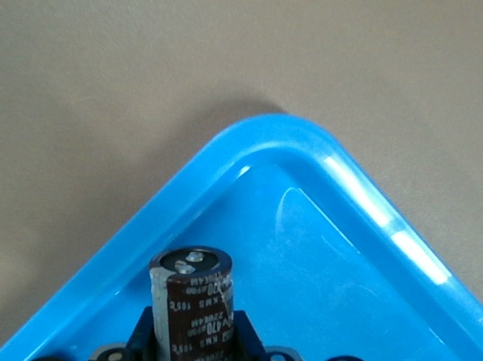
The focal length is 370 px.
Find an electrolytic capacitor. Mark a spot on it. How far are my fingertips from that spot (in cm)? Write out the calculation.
Where the fingertips would meet: at (196, 341), depth ≈ 16.4 cm
Electrolytic capacitor: at (191, 326), depth ≈ 12.5 cm
Forward = object depth − fingertip depth = 12.5 − 16.4 = -3.9 cm
Right of the fingertips ≈ 0.1 cm
Down from the fingertips ≈ -2.0 cm
Straight-line distance = √(forward² + right² + down²) = √((-3.9)² + 0.1² + (-2.0)²) = 4.4 cm
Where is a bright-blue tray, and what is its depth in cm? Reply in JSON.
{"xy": [332, 256], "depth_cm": 19.0}
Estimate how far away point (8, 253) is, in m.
0.194
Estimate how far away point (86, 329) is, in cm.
20.1
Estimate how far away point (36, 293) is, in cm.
20.0
